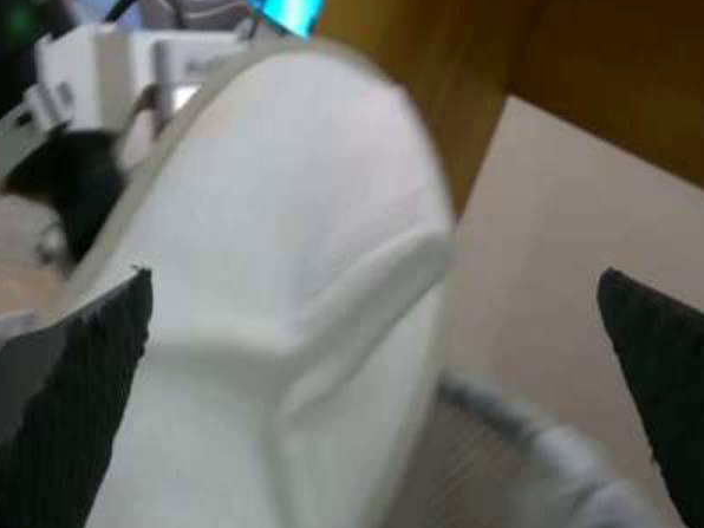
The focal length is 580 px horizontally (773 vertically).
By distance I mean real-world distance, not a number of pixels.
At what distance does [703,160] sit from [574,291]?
369 mm

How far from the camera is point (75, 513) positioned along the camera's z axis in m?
0.089

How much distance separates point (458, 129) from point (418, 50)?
0.133 m

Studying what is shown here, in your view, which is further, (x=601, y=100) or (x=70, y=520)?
(x=601, y=100)

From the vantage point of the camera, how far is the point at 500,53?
29.33 inches

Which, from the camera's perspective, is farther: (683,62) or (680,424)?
(683,62)

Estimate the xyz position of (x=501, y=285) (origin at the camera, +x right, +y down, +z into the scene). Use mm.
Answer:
(284, 30, 1103)

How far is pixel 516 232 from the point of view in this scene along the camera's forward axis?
3.576 ft

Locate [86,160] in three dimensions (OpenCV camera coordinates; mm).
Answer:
(-86, -25, 183)

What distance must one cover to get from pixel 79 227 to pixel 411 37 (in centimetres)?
48.6

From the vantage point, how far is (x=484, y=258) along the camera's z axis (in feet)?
3.692

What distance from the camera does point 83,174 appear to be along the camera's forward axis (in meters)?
0.183

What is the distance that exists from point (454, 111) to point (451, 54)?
2.41 inches

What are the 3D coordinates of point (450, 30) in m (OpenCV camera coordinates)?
(0.110, -0.197, 0.656)

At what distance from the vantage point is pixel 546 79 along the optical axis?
0.775 meters

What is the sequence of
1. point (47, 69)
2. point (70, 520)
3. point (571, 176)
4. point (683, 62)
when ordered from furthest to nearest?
point (571, 176), point (683, 62), point (47, 69), point (70, 520)

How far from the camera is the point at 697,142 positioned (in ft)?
2.233

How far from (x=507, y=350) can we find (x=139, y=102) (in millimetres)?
977

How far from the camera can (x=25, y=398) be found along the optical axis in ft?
0.256

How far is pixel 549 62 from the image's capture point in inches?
30.42

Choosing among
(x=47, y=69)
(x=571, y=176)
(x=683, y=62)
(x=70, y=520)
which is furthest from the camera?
(x=571, y=176)

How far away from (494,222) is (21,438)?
109.3cm
